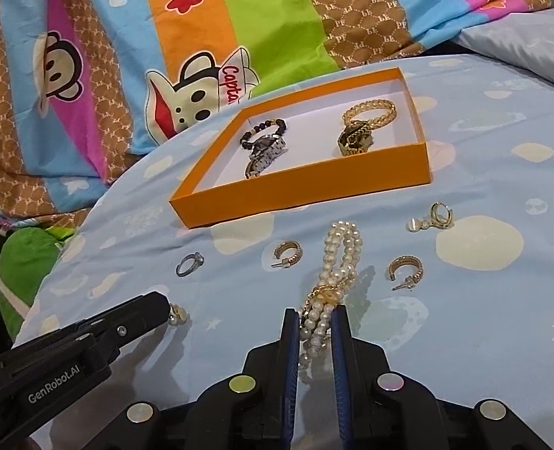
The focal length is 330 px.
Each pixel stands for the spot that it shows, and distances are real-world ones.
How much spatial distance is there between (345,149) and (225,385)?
0.758ft

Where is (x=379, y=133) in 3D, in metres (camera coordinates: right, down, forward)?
(0.094, -0.085, 0.290)

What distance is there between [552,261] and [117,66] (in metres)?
0.724

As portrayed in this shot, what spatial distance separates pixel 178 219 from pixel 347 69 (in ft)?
1.160

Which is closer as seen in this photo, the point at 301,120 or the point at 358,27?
the point at 301,120

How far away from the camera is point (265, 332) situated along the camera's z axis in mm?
171

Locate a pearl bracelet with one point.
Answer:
(333, 274)

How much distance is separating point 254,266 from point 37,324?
10.78 inches

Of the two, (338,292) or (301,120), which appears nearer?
(338,292)

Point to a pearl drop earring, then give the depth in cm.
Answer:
[434, 218], 17.8 cm

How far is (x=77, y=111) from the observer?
2.023 ft

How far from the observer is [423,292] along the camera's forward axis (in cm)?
14.8

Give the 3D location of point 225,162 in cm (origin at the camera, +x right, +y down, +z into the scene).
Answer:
(-5.8, -6.9, 36.4)

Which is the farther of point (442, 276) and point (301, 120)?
point (301, 120)

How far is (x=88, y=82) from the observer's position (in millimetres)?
615

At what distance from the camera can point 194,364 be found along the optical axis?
6.79 inches

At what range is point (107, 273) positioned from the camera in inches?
11.73

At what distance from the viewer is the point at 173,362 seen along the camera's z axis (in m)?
0.180

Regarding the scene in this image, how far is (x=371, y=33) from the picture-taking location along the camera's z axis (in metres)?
0.458
